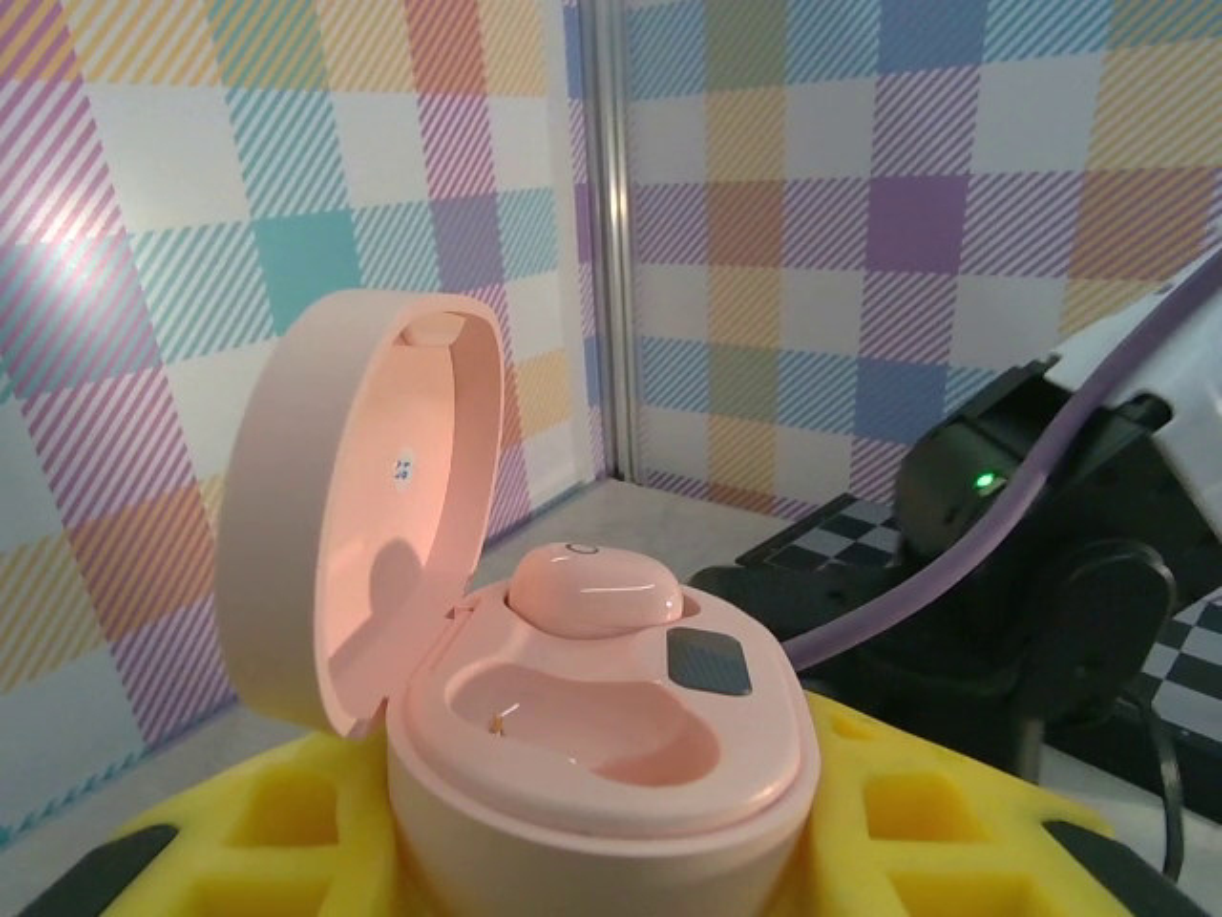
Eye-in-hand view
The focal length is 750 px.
If someone named the wrong side of the lid for the pink earbud at (575, 591) from the camera's view, which side would a correction say: right or left?
(A) left
(B) right
-> B
If the camera were pointing due south, would the lid be west or east of the pink earbud at (575, 591)?
(A) west
(B) east
-> B
